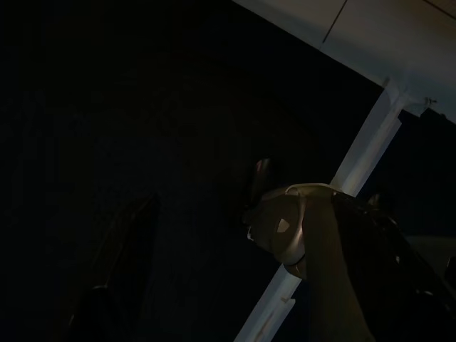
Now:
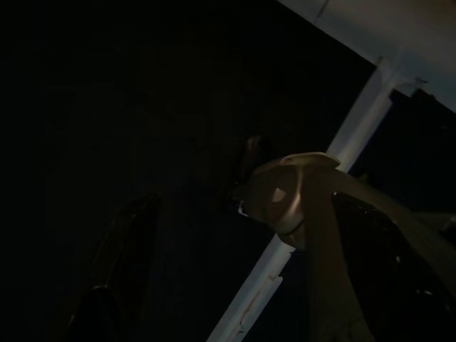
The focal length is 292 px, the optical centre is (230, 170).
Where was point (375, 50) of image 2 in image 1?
[382, 73]
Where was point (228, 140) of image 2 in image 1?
[237, 164]
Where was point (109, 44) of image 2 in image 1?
[123, 76]
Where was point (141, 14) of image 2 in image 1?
[153, 47]
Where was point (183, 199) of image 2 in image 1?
[194, 222]
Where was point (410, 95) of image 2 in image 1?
[419, 116]
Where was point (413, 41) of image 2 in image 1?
[420, 62]
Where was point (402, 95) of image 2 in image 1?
[412, 115]
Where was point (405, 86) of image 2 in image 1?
[414, 106]
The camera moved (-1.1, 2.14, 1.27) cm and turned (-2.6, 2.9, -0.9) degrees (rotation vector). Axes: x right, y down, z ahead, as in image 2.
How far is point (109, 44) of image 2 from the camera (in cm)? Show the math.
Match in image 1: (123, 76)
Lens distortion: small
Corrected for the turn = (123, 76) rotated by (2.6, -2.9, 0.9) degrees = (106, 57)
Disparity in y = 57 - 44 = 13 px
Pixels from centre = 57 - 170 = -113 px
Depth = (focal length · move down - pixels from centre · move ahead) / disparity = (292 · 2.14 - (-113) · 1.27) / 13 = (624.88 - (-143.51)) / 13 = 768.39 / 13 = 59.1 cm
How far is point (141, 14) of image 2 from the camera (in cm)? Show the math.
Match in image 1: (153, 47)
Lens distortion: small
Corrected for the turn = (153, 47) rotated by (2.6, -2.9, 0.9) degrees = (137, 28)
Disparity in y = 28 - 14 = 14 px
Pixels from centre = 28 - 170 = -142 px
Depth = (focal length · move down - pixels from centre · move ahead) / disparity = (292 · 2.14 - (-142) · 1.27) / 14 = (624.88 - (-180.34)) / 14 = 805.22 / 14 = 57.5 cm
